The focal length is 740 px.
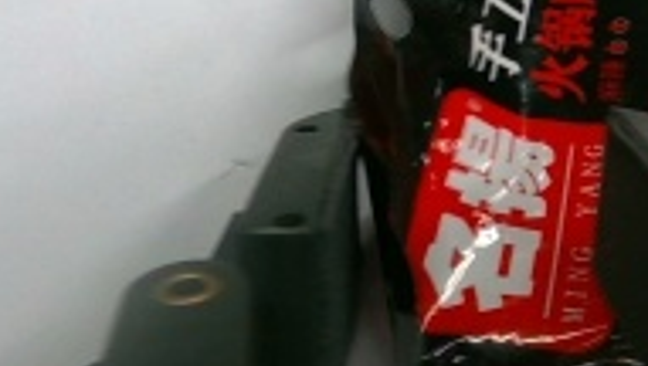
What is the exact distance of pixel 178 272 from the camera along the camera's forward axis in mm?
80

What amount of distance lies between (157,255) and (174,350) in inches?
1.72

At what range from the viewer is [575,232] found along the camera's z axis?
100mm

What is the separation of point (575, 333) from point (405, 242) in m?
0.026

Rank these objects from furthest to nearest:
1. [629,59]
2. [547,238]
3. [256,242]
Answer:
[629,59]
[547,238]
[256,242]

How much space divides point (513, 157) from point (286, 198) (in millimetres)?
41

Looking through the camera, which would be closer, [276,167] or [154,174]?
[276,167]

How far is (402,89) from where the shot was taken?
112 mm

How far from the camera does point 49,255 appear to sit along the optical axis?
10.9 cm

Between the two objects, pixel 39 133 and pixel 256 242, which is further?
pixel 39 133

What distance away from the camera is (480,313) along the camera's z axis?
0.094 metres

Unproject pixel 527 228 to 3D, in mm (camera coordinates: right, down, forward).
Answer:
(29, 6, 101)

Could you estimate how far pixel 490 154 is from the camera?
0.109 meters

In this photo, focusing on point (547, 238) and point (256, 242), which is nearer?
point (256, 242)

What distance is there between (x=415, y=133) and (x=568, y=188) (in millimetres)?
24

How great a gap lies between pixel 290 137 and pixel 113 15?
0.048 metres

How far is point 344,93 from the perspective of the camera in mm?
128

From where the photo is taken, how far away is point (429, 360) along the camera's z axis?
0.300 ft

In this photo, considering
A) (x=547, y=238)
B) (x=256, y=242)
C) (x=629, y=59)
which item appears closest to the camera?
(x=256, y=242)

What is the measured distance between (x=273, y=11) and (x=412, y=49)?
1.22 inches

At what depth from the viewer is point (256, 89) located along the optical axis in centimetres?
12.6

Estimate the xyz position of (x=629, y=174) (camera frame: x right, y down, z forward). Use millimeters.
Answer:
(37, -1, 85)

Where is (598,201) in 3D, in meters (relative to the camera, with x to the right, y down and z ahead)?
(0.039, 0.003, 0.099)
